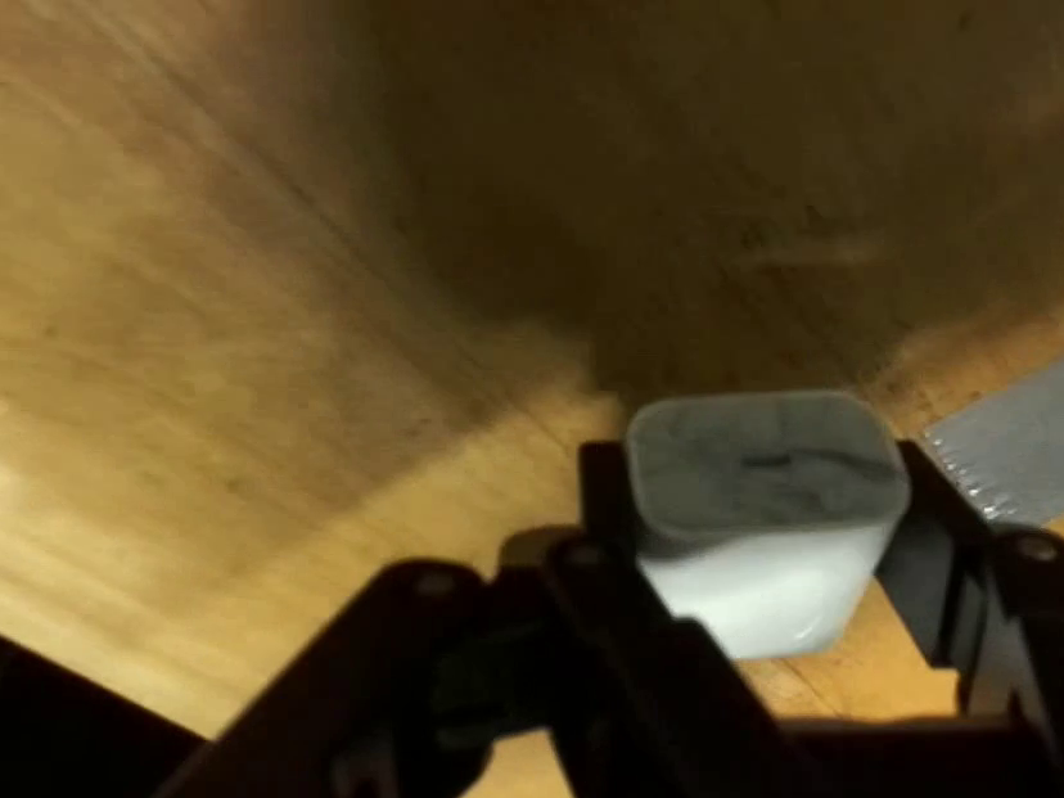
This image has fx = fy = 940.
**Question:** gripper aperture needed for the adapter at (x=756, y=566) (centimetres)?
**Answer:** 4.0 centimetres

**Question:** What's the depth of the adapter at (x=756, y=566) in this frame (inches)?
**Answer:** 5.7 inches

